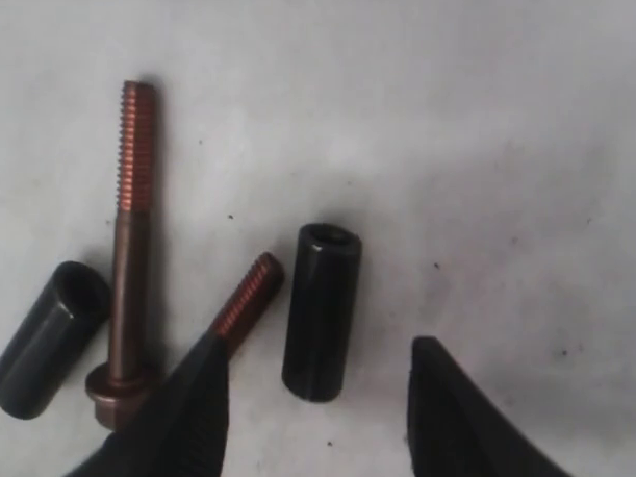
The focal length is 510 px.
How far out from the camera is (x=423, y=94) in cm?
12.2

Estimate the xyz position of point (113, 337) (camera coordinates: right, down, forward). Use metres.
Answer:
(-0.053, 0.026, 0.135)

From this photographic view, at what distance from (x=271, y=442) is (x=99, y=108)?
106 mm

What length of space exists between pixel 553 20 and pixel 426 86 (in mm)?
32

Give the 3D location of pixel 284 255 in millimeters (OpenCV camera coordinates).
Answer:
(-9, 5, 136)

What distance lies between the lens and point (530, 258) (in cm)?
13.4

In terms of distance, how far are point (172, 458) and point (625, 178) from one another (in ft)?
0.393

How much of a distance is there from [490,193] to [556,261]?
0.026m

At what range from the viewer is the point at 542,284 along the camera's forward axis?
0.136 m

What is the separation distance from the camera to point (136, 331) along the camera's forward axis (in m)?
0.136

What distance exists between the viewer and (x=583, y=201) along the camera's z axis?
129mm

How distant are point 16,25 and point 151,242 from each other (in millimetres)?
61

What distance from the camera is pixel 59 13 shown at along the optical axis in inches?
4.71

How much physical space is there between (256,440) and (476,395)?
84mm

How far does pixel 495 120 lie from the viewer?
123 mm

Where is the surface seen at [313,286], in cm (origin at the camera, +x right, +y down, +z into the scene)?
(-0.1, 1.1, 11.8)

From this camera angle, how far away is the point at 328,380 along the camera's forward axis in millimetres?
126

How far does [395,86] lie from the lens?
4.78 inches
